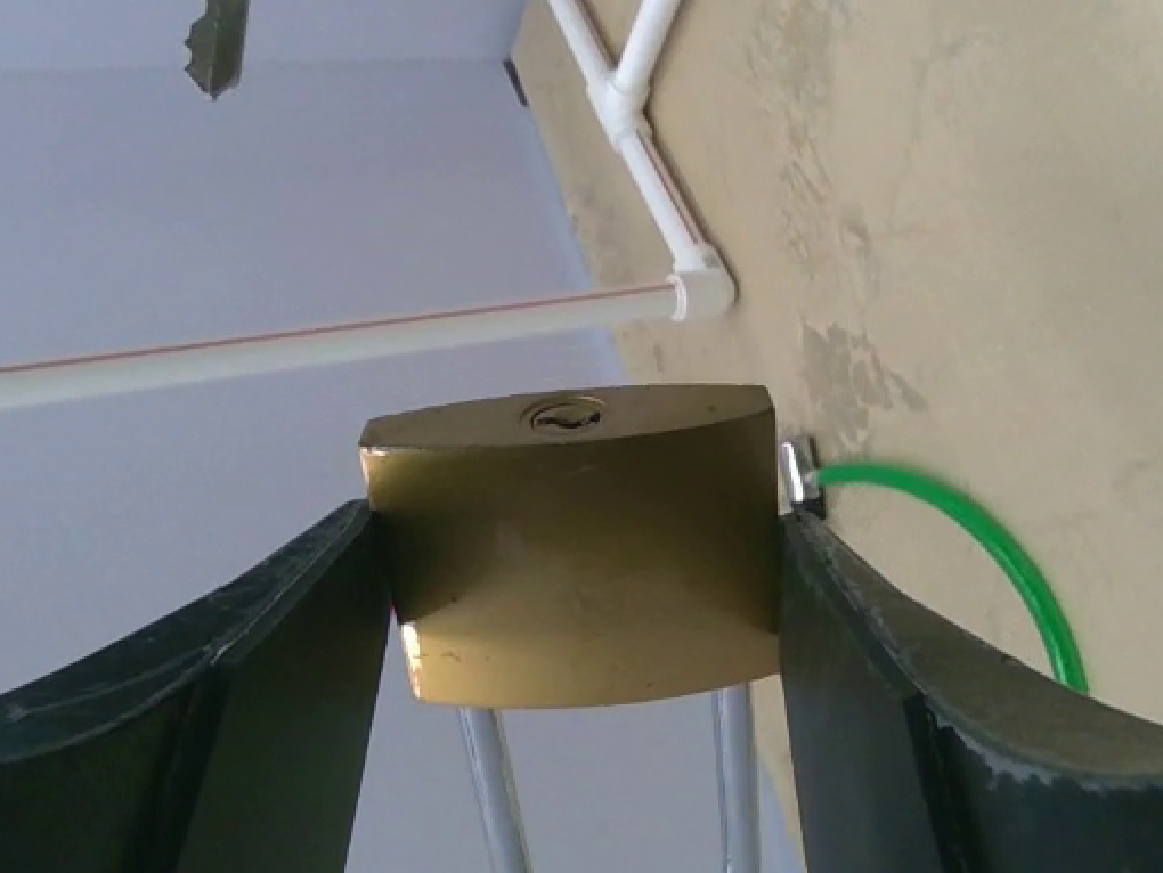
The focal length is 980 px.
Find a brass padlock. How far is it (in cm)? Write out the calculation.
Position in the image: (571, 504)
Edges: (389, 565), (776, 532)
Apparent size = √((776 − 389)² + (565 − 532)²) = 388 px
True size ≈ 5.3 cm
Distance from the camera = focal length × true size / apparent size = 980 × 5.3 / 388 = 13.4 cm
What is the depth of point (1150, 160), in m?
0.404
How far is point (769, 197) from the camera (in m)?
0.650
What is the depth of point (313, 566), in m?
0.113
